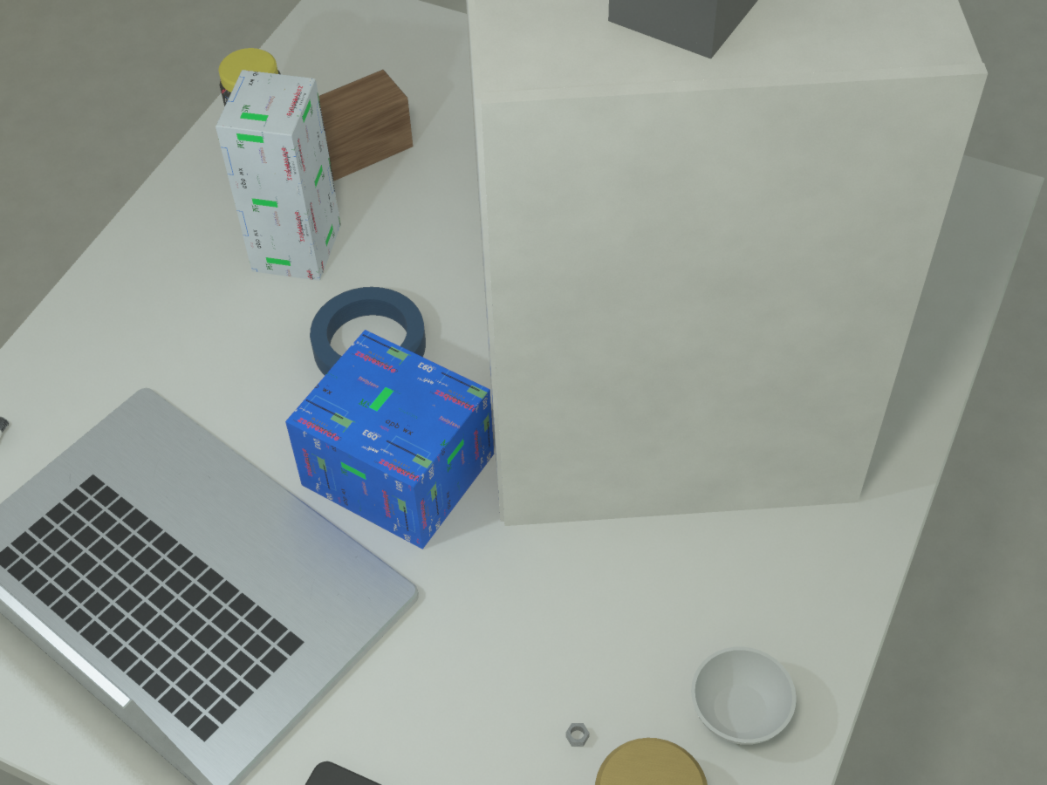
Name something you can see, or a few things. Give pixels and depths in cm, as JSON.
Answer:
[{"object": "box", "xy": [393, 437], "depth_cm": 120.1}]

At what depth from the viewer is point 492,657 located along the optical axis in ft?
3.894

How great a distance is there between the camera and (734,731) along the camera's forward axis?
3.739 feet

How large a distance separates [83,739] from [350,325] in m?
0.460

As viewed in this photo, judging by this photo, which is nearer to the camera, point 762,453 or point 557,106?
point 557,106

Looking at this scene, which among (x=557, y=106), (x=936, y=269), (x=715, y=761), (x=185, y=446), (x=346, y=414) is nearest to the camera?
(x=557, y=106)

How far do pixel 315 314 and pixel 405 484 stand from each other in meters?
0.300

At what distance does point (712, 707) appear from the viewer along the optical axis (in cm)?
115.1

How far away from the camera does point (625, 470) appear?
1.206m

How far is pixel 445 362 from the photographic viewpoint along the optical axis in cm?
137.3

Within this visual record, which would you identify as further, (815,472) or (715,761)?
(815,472)

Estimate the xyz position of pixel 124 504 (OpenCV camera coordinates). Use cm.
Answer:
(-34.8, 9.8, 126.8)

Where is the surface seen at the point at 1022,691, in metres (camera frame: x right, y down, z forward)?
(0.705, 0.422, 2.053)

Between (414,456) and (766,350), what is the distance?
0.301m

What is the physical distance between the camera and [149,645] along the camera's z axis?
1185 mm

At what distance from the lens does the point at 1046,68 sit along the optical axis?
2845 millimetres

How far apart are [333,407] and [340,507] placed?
0.105 metres

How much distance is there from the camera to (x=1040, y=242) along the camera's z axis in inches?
101.07
